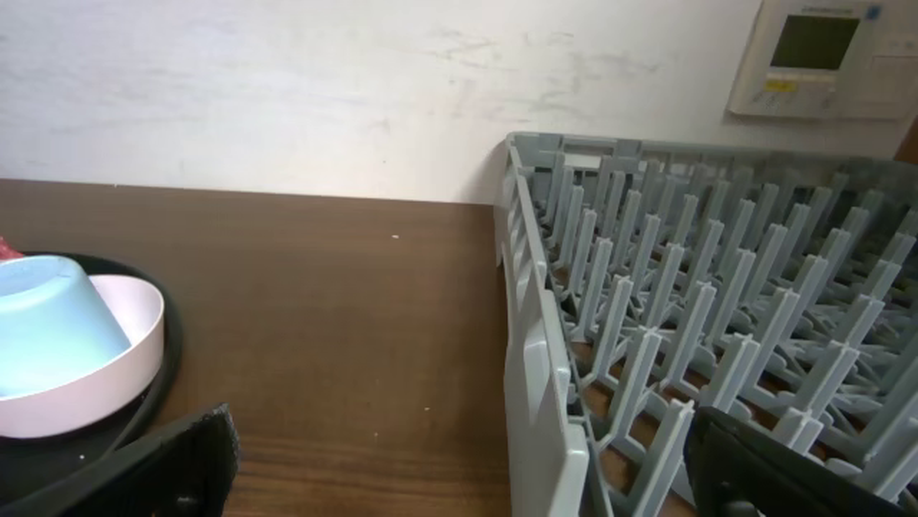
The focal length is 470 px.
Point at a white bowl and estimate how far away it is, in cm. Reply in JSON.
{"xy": [43, 414], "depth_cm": 25.9}
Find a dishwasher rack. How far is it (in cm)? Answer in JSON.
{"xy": [725, 318], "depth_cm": 37.4}
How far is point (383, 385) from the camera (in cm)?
33.3
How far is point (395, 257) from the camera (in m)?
0.492
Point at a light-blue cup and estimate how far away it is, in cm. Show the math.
Position in the image: (62, 335)
Opposite edges: (65, 257), (65, 382)
Apparent span = 382 - 257 = 125 px
Real span ≈ 7.4 cm
Distance from the camera = focal length · real span / apparent span = 470 · 7.4 / 125 = 27.8 cm
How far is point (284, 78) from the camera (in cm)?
54.6
